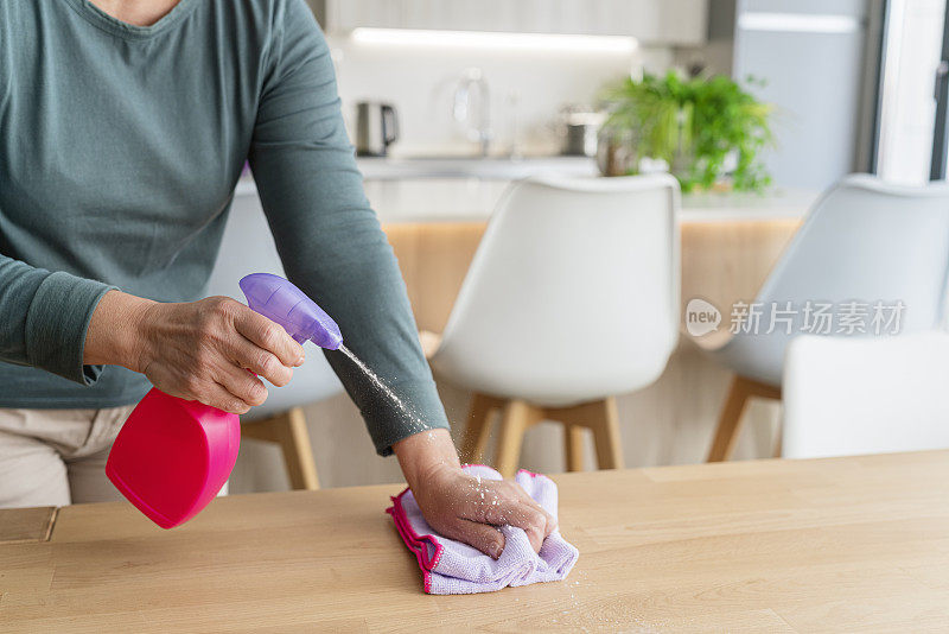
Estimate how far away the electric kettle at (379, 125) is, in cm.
409.0
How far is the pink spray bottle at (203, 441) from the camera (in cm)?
68.4
